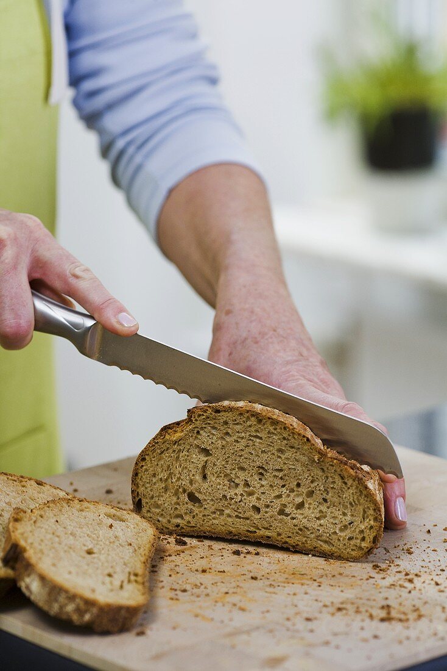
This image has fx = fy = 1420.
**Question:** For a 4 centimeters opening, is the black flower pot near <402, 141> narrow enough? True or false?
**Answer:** False

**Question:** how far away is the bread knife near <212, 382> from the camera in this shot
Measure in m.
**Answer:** Looks like 0.926 meters.

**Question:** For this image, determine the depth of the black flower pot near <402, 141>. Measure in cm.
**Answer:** The black flower pot near <402, 141> sits about 190.7 centimeters away.

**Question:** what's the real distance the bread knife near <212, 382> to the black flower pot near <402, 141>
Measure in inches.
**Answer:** Best guess: 41.5 inches.

